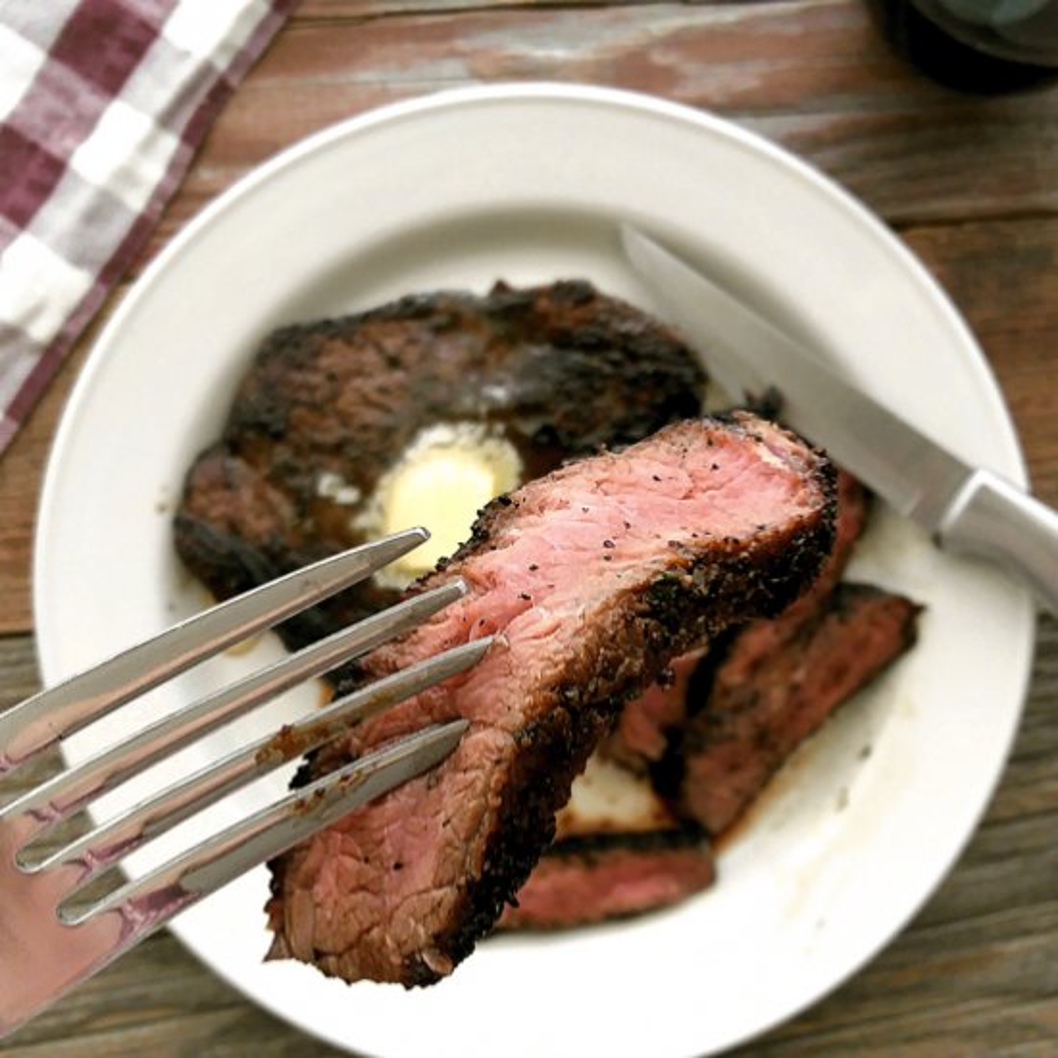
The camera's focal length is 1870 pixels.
the fork tine at (247,764) distance from lens	0.191 meters
farther from camera (the steak slice at (547,678) vs the spot at pixel (701,728))	the spot at pixel (701,728)
depth of the spot at pixel (1057,772)	0.263 meters
distance between the fork tine at (247,764) and the steak slice at (547,678)	0.032 meters
the spot at pixel (406,614) depth (from camera)	0.191 meters
the spot at pixel (512,733) depth value	0.190 meters
